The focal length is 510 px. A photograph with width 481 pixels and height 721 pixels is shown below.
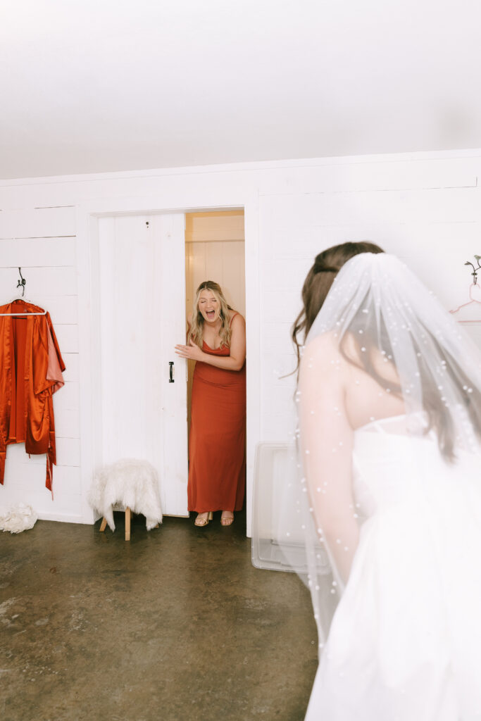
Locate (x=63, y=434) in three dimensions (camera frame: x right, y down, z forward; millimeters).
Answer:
(-1225, 508, 3533)

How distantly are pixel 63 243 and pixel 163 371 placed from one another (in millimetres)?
1086

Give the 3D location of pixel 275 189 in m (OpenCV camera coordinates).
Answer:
(0.21, -1.05, 3.12)

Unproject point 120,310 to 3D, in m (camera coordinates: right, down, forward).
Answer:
(-0.83, -0.34, 3.55)

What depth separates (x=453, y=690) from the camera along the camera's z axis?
42.9 inches

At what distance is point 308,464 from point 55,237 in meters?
2.84

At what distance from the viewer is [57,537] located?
329cm

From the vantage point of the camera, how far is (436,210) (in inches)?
118

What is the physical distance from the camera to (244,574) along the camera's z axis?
2.79 m

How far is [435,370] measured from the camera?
1.25 metres

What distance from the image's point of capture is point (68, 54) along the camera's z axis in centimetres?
184

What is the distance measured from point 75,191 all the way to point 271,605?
9.12 ft

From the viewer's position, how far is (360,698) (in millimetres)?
1146

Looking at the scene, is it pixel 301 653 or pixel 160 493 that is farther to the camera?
pixel 160 493

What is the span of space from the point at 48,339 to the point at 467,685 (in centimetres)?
307

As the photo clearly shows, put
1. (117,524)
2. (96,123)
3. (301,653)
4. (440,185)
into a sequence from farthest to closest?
(117,524)
(440,185)
(96,123)
(301,653)

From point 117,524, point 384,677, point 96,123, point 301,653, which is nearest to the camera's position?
point 384,677

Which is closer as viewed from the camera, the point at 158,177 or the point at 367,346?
the point at 367,346

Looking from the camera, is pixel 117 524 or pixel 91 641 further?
pixel 117 524

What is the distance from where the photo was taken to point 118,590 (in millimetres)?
2631

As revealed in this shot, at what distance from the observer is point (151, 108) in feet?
7.63

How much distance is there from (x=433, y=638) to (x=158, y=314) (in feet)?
9.06

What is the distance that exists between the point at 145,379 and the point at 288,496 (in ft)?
7.48
